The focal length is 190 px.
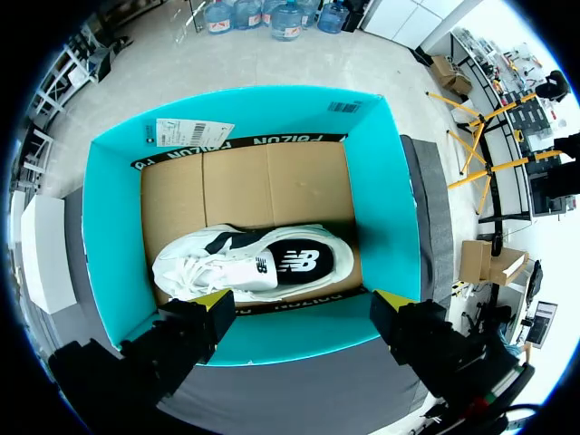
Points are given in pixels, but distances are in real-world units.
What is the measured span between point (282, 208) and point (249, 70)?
1.440 meters

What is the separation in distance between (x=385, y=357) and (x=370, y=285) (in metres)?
0.234

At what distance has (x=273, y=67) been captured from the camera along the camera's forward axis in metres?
1.115

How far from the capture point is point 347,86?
1.217 metres

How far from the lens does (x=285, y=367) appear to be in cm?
29.9

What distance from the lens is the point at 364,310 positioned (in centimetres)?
23.6

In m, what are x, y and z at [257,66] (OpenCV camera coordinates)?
(-0.361, -1.230, 1.091)

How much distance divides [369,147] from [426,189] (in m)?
0.237

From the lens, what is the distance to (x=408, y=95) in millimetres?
1336

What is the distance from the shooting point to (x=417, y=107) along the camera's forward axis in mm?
1345

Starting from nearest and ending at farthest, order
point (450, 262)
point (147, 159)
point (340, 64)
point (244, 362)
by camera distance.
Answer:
point (244, 362)
point (147, 159)
point (450, 262)
point (340, 64)

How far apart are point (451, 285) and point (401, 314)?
50.7 cm

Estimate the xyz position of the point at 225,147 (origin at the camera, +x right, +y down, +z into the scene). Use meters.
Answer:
(-0.132, -0.127, 0.282)

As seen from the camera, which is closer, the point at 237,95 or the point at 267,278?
the point at 237,95

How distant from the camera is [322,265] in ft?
0.856

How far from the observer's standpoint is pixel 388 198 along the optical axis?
225 millimetres

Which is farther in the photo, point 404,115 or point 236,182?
point 404,115
